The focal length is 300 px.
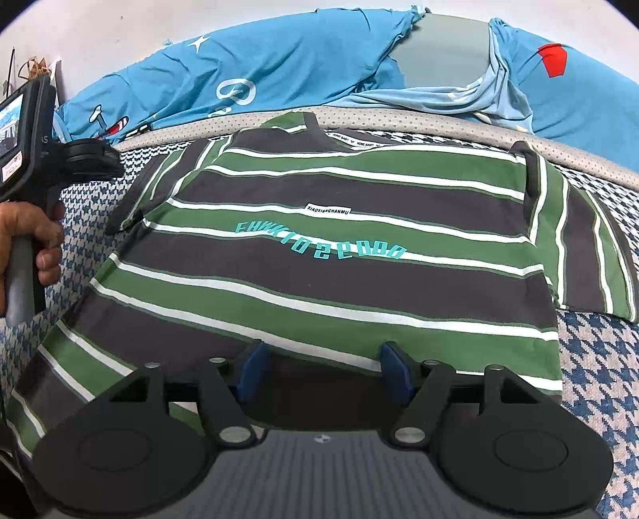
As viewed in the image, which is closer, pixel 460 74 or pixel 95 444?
pixel 95 444

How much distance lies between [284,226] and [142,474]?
0.21 meters

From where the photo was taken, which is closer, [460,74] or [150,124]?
[460,74]

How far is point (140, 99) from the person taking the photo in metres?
0.42

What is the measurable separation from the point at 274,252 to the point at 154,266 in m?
0.11

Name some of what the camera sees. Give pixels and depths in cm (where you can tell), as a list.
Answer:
- houndstooth bed cover [599,359]
- striped shirt [340,276]: 19.6 cm
- blue sheet [280,68]: 35.0 cm

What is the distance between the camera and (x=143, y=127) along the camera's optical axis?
43.4 cm

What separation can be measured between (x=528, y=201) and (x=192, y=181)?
329 mm

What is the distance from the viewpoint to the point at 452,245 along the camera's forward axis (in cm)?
19.9

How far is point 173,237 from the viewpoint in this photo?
0.25 metres

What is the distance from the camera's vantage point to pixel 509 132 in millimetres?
286

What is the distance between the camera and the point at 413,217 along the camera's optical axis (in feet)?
0.72

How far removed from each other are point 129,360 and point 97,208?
0.29 metres

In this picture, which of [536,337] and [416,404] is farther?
[536,337]

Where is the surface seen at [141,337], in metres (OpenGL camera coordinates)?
(-0.126, -0.042, -0.178)

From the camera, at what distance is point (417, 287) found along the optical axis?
0.18 m

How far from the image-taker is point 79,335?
0.18 m

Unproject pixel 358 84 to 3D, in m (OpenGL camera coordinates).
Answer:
(0.049, 0.259, -0.335)
